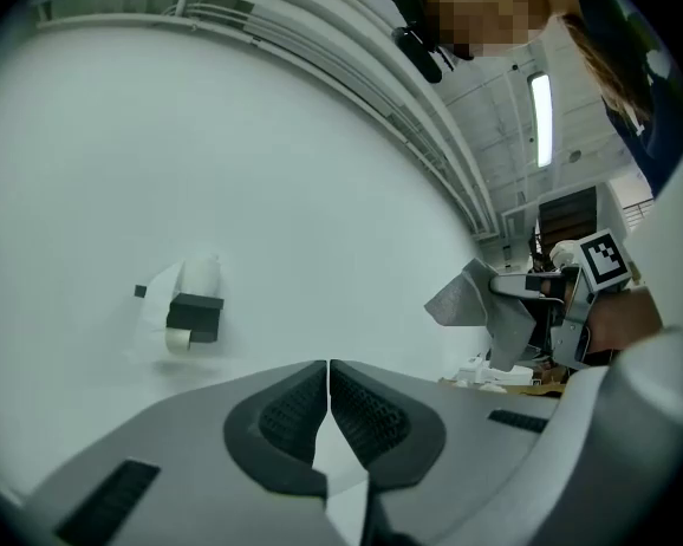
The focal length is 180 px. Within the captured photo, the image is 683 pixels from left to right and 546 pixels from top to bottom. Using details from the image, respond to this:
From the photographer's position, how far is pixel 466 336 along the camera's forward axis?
4.851 feet

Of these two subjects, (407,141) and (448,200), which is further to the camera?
(448,200)

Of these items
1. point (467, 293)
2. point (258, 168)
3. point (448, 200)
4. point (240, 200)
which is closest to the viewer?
point (467, 293)

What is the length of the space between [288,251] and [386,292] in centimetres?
49.3

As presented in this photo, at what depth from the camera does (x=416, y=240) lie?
1155 mm

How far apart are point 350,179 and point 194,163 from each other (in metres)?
0.682

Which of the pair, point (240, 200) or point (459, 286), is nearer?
point (459, 286)

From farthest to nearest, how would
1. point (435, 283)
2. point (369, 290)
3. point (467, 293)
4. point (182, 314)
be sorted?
point (435, 283), point (369, 290), point (182, 314), point (467, 293)

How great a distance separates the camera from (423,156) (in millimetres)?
1538

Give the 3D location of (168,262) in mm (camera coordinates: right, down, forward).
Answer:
(-422, -25, 327)

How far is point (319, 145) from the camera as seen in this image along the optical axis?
30.00 inches

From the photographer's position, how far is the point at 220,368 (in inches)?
14.35

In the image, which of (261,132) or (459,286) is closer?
(459,286)

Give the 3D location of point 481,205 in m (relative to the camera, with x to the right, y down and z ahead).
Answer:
(2.286, -1.095, 2.424)

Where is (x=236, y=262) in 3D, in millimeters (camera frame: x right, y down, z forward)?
(-289, -28, 447)

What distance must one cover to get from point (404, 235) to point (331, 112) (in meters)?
0.915

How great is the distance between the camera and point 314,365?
3.89 inches

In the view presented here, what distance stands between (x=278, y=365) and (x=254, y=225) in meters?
0.425

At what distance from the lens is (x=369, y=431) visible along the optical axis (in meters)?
0.070

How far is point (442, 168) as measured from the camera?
1.854 meters

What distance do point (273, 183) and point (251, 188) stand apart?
0.288 ft

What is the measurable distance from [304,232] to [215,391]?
58.9 centimetres

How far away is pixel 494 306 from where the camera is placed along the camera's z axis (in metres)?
0.228
